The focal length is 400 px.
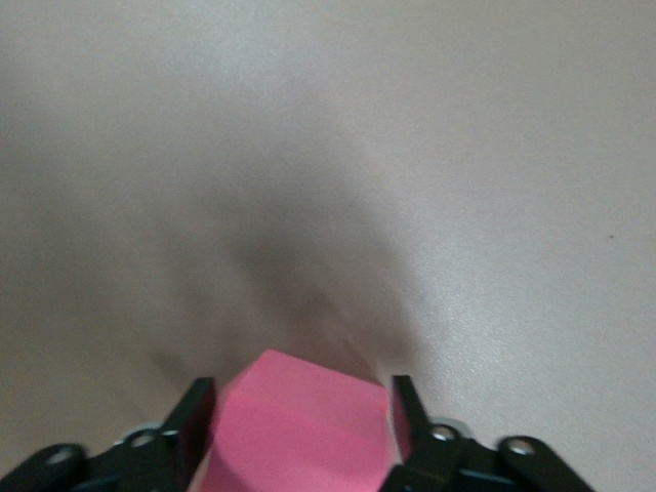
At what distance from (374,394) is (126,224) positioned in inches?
5.59

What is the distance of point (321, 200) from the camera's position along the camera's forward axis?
0.187m

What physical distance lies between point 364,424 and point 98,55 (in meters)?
0.213

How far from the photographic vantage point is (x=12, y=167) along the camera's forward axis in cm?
20.1

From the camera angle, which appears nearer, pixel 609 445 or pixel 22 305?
pixel 609 445

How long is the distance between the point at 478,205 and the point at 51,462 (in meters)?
0.176

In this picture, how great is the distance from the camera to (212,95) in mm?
193

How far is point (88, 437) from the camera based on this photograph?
192 millimetres

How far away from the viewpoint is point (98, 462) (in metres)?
0.108

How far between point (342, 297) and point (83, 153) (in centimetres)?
14.9

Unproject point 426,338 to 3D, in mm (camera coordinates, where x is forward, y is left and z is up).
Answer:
(180, -44, -41)

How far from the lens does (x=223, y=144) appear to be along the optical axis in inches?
7.56

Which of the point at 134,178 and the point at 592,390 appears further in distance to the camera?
the point at 134,178

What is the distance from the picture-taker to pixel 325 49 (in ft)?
0.622

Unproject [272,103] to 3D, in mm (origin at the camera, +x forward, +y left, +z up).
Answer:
(191, 28, 70)

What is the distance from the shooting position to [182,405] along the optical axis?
131mm
